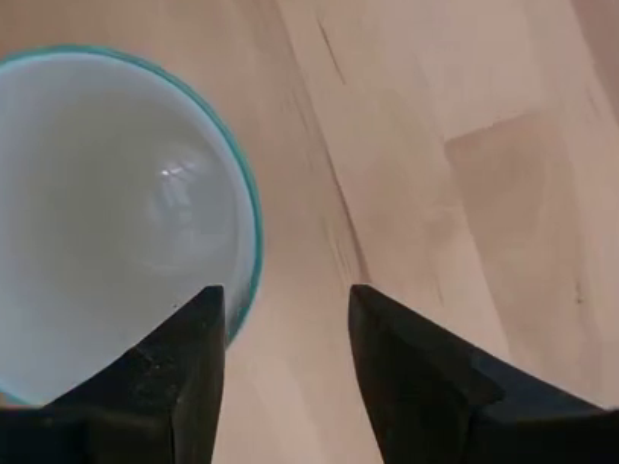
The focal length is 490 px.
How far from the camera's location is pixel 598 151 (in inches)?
8.86

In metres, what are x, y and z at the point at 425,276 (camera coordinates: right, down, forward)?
(0.050, 0.019, 0.225)

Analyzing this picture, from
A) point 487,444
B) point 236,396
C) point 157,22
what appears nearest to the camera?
point 487,444

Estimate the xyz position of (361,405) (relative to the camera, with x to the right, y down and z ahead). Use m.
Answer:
(0.023, 0.079, 0.230)

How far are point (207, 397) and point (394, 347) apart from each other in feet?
0.10

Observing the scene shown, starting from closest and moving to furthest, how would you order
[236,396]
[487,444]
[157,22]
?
1. [487,444]
2. [157,22]
3. [236,396]

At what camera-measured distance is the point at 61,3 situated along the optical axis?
0.646 ft

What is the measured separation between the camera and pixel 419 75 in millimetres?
215

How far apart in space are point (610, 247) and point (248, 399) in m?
0.17

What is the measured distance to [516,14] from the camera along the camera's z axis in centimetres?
21.5

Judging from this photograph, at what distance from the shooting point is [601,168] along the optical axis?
22.6 centimetres

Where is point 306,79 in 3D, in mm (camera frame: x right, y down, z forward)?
(-2, -65, 210)

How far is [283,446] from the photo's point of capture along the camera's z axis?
22.9cm

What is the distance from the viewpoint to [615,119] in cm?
22.4

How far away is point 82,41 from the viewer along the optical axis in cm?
20.0

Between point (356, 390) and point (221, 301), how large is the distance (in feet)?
0.50

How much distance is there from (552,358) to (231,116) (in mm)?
179

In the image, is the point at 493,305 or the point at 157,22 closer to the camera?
the point at 157,22

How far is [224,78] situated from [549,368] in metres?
0.19

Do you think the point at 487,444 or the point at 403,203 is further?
the point at 403,203

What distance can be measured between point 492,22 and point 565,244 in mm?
101

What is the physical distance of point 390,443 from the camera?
87 millimetres
